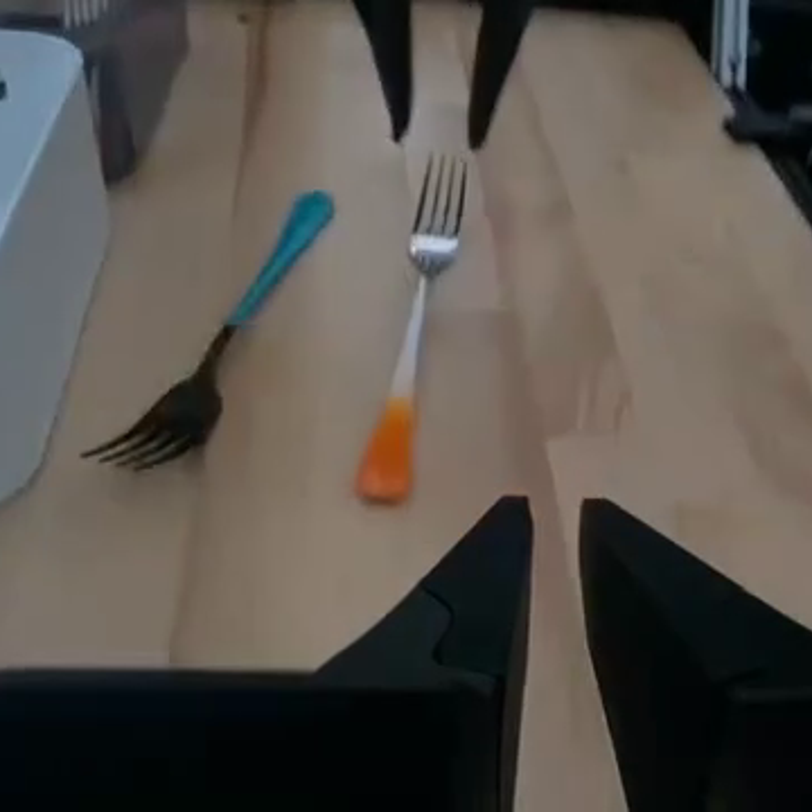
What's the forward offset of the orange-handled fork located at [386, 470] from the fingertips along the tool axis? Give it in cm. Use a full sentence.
Measured along the approach axis, the fingertips are short of the orange-handled fork located at [386, 470] by 16.5 cm.
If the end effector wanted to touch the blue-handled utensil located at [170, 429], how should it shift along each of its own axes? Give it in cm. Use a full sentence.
It's 13.9 cm left, 4.7 cm down and 16.8 cm forward in the gripper's frame.
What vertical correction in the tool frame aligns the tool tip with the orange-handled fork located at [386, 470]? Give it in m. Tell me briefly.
It's 0.063 m down.
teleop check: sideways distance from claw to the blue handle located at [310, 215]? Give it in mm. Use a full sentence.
The sideways correction needed to align the end effector with the blue handle located at [310, 215] is 110 mm left.
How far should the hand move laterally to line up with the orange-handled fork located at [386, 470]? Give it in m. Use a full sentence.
The arm's lateral step to align the jaws with the orange-handled fork located at [386, 470] is 0.055 m left.
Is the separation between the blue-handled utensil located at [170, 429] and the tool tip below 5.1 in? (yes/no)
no
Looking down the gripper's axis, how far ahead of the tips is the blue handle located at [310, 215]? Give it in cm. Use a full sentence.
The axial distance from the jaws to the blue handle located at [310, 215] is 29.5 cm.
